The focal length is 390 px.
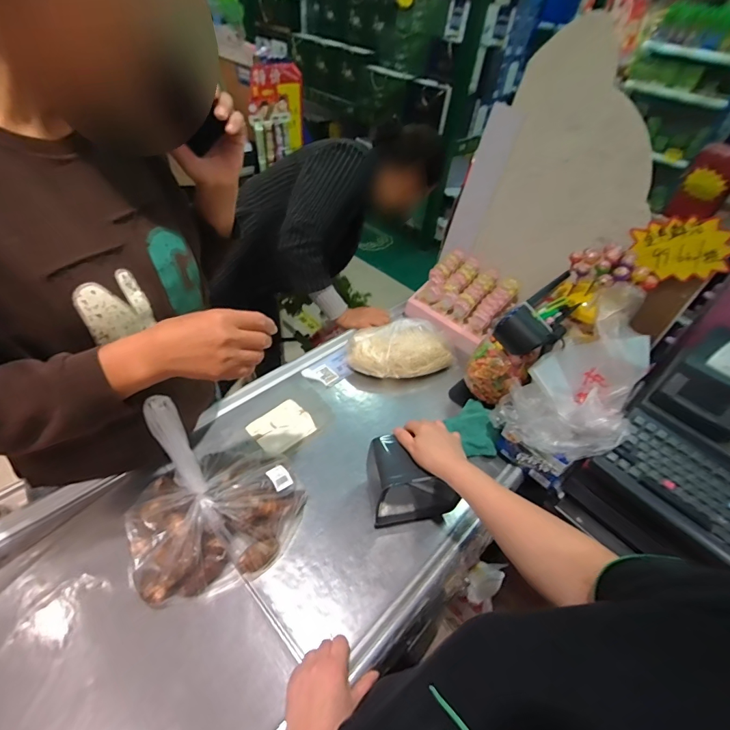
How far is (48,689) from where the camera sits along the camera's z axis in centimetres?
53.2

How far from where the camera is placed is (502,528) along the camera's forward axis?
461 mm

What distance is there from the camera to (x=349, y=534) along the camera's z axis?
0.646 metres

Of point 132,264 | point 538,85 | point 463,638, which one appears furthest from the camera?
point 538,85

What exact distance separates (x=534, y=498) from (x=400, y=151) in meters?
1.027

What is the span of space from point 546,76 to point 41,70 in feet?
3.397

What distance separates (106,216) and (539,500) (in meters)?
0.828

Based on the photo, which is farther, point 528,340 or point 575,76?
point 575,76

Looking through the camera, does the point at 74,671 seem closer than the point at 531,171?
Yes

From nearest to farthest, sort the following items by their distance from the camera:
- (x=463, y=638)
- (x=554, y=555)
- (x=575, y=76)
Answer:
(x=463, y=638) → (x=554, y=555) → (x=575, y=76)

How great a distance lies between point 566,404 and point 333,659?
530mm

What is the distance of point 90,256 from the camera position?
452 millimetres

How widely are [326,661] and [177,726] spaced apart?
214mm

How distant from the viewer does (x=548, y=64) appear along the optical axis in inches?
37.78

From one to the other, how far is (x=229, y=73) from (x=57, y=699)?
245.5 centimetres

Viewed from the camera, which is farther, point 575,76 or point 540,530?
point 575,76

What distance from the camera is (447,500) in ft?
2.236

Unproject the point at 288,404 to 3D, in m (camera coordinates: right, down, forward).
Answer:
(-0.162, 0.085, 0.818)

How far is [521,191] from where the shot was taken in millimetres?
1101

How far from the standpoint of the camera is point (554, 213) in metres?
1.022

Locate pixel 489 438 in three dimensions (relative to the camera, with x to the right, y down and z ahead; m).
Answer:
(0.249, 0.147, 0.770)

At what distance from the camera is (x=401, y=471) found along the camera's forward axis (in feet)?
1.916

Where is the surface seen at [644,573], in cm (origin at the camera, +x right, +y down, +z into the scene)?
(21.6, 16.1, 29.9)
